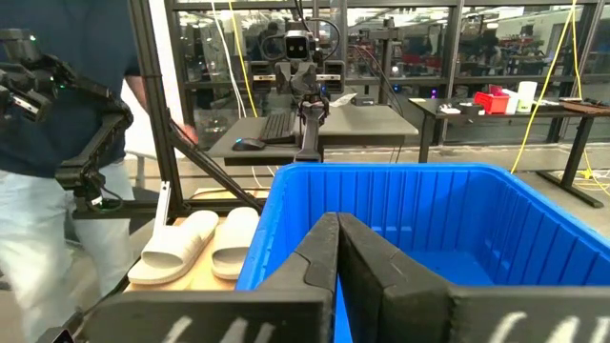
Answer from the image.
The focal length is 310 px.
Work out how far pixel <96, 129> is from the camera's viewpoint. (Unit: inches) From the lens, pixel <96, 129> is about 34.7 inches away.
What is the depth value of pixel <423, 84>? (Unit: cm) The estimated depth of pixel <423, 84> from the camera is 407.3 centimeters.
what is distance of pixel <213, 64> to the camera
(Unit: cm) Pixel <213, 64> has a depth from the camera of 377.9 centimeters.
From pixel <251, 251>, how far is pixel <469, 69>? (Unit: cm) Measured point to point, pixel <251, 251> and pixel <469, 69> are 452.8 centimeters apart.
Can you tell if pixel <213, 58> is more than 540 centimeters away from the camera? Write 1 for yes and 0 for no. 0
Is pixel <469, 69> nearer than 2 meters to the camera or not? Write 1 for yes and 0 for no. 0
